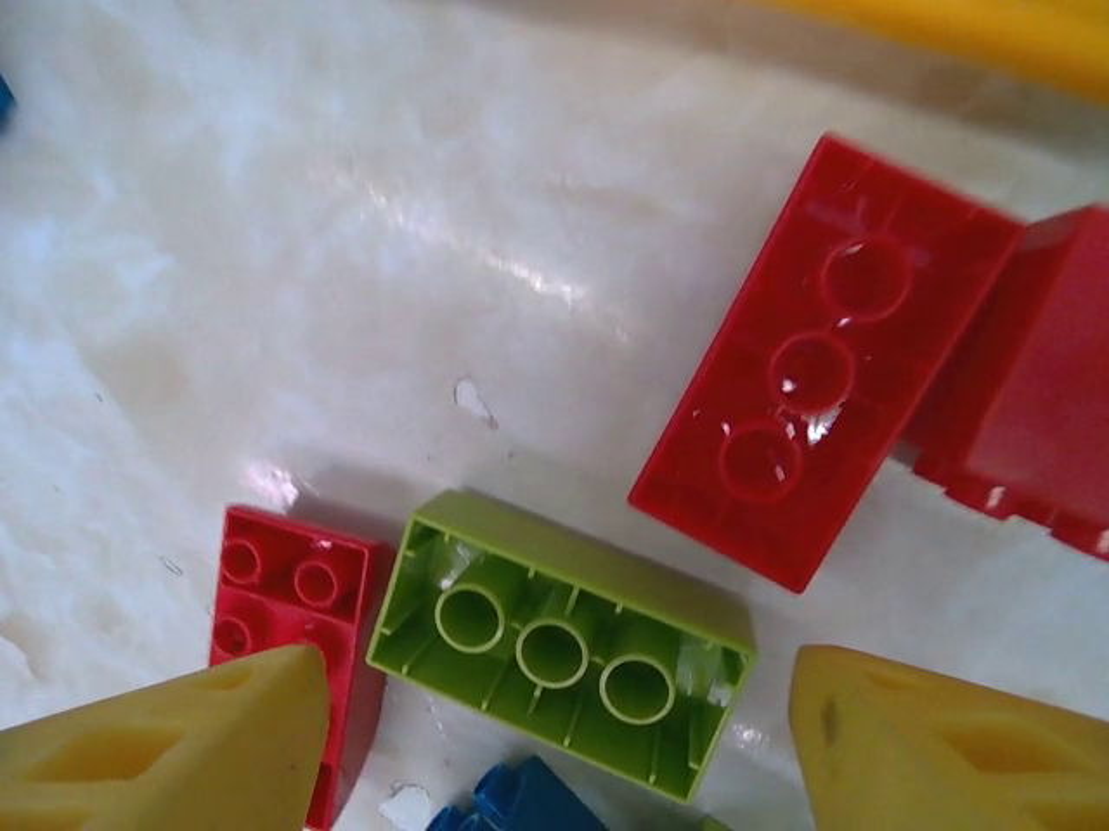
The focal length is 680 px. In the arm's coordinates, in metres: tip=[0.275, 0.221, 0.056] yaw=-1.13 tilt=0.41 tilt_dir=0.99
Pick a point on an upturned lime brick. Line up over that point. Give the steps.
Upturned lime brick: pixel (555, 643)
Where the gripper would land: (594, 603)
Error right in the image ≈ -0.009 m
Error up in the image ≈ -0.010 m
Image right, in the arm's axes = (cos(yaw), sin(yaw)) = (cos(-1.13), sin(-1.13)) = (0.427, -0.904)
Image up, in the arm's axes = (-sin(yaw), cos(yaw)) = (0.904, 0.427)
Move = error right · image right + error up · image up = -0.009 · (0.427, -0.904) + (-0.010) · (0.904, 0.427) = (-0.013, 0.004) m
Target = tip + move = (0.275, 0.221) + (-0.013, 0.004) = (0.262, 0.225) m
Distance to move = √((-0.013)² + 0.004²) = 0.014 m
Lined up to begin with (within 0.02 m)? 0.014 < 0.02, so yes
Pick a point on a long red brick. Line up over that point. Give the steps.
Long red brick: pixel (815, 364)
Where the gripper would land: (594, 603)
Error right in the image ≈ 0.034 m
Error up in the image ≈ 0.042 m
Image right, in the arm's axes = (cos(yaw), sin(yaw)) = (cos(-1.13), sin(-1.13)) = (0.427, -0.904)
Image up, in the arm's axes = (-sin(yaw), cos(yaw)) = (0.904, 0.427)
Move = error right · image right + error up · image up = 0.034 · (0.427, -0.904) + 0.042 · (0.904, 0.427) = (0.052, -0.013) m
Target = tip + move = (0.275, 0.221) + (0.052, -0.013) = (0.327, 0.208) m
Distance to move = √(0.052² + (-0.013)²) = 0.054 m
Lined up to begin with (within 0.02 m)? 0.054 ≥ 0.02, so no
